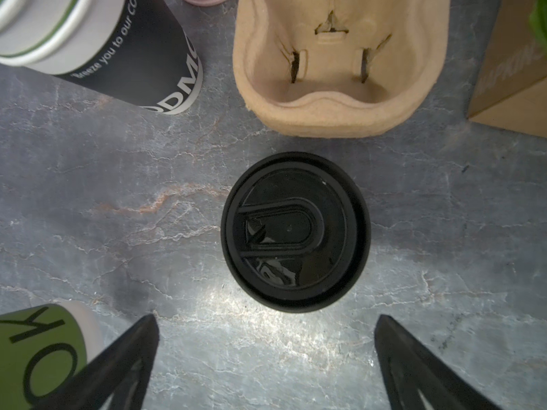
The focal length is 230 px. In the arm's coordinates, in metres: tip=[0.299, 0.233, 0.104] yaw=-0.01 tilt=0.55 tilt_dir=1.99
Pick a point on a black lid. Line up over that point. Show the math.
Black lid: at (294, 222)
Spot straight below the gripper: (278, 297)
Offset right in the picture: about 0.010 m
Offset up in the picture: about 0.038 m
Picture right, in the arm's axes = (cos(yaw), sin(yaw)) = (cos(-0.01), sin(-0.01)) = (1.000, -0.010)
Picture up, in the arm's axes = (-sin(yaw), cos(yaw)) = (0.010, 1.000)
Move = offset right * picture right + offset up * picture up = 0.010 * (1.000, -0.010) + 0.038 * (0.010, 1.000) = (0.010, 0.038) m
New position = tip + move = (0.299, 0.233) + (0.010, 0.038) = (0.309, 0.271) m
Distance to move = sqrt(0.010^2 + 0.038^2) = 0.039 m
Lined up to begin with (within 0.02 m)? 0.039 >= 0.02, so no
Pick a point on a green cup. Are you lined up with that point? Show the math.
Green cup: at (7, 357)
Spot straight below the gripper: (278, 297)
Offset right in the picture: about -0.143 m
Offset up in the picture: about -0.029 m
Picture right, in the arm's axes = (cos(yaw), sin(yaw)) = (cos(-0.01), sin(-0.01)) = (1.000, -0.010)
Picture up, in the arm's axes = (-sin(yaw), cos(yaw)) = (0.010, 1.000)
Move = offset right * picture right + offset up * picture up = -0.143 * (1.000, -0.010) + (-0.029) * (0.010, 1.000) = (-0.143, -0.028) m
New position = tip + move = (0.299, 0.233) + (-0.143, -0.028) = (0.156, 0.205) m
Distance to move = sqrt((-0.143)^2 + (-0.028)^2) = 0.146 m
Lined up (within 0.02 m)? 0.146 >= 0.02, so no
